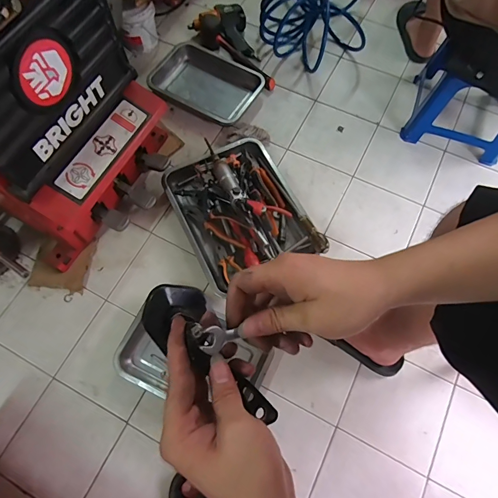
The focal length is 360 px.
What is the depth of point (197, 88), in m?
1.059
